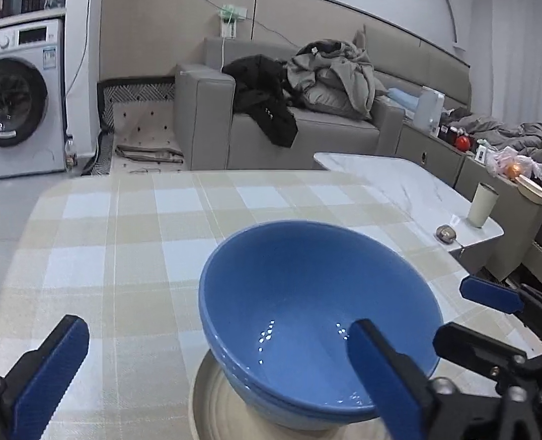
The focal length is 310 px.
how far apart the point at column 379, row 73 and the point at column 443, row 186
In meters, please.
1.93

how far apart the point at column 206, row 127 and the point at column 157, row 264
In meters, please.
1.60

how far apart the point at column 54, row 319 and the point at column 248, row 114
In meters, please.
1.85

